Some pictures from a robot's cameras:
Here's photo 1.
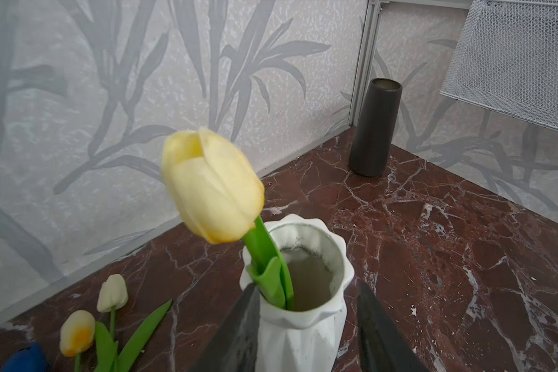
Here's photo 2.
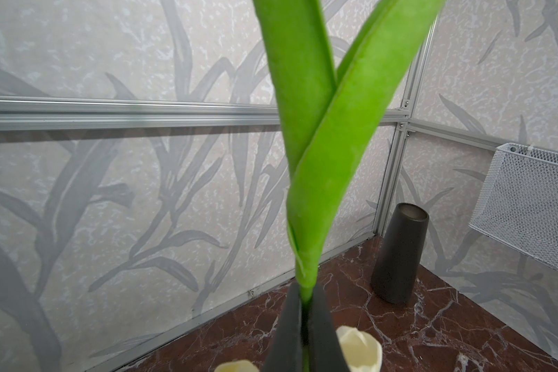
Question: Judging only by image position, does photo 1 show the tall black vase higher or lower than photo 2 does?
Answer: Higher.

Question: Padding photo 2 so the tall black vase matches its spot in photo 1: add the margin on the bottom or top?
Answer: Bottom.

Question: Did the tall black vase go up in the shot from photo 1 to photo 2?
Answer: No.

